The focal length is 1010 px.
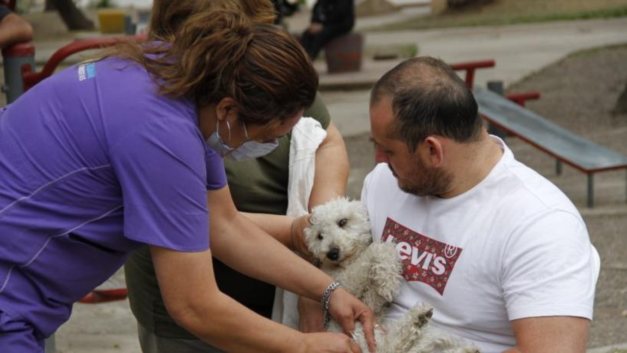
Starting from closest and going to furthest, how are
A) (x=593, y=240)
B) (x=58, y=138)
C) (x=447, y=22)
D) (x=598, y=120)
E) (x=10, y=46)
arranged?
(x=58, y=138) < (x=10, y=46) < (x=593, y=240) < (x=598, y=120) < (x=447, y=22)

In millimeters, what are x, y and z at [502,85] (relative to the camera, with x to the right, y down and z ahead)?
(1715, -823, 9164)

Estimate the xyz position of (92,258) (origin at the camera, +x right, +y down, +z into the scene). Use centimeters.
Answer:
(-57, 21, 260)

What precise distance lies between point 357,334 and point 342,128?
27.1ft

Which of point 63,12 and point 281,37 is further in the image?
point 63,12

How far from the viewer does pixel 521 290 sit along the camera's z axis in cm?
258

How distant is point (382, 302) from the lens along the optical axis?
2990 mm

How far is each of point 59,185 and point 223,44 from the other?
527 mm

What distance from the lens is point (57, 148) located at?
2.46 metres

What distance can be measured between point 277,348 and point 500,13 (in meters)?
22.4

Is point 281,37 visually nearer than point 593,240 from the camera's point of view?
Yes

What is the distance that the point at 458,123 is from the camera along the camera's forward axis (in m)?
2.71

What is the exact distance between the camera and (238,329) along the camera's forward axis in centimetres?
261

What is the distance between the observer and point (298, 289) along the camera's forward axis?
3.05 meters

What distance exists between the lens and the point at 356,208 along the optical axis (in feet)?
10.2

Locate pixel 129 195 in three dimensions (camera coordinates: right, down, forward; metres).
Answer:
(-0.44, 0.05, 2.41)

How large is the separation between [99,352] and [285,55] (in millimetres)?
3110

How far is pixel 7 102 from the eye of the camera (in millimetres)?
4805

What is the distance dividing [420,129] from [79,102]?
2.92 feet

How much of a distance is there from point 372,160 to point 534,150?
5.36 feet

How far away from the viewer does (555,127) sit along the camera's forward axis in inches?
338

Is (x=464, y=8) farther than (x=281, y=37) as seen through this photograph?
Yes

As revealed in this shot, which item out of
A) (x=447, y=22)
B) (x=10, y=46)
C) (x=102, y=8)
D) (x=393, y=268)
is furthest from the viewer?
(x=102, y=8)
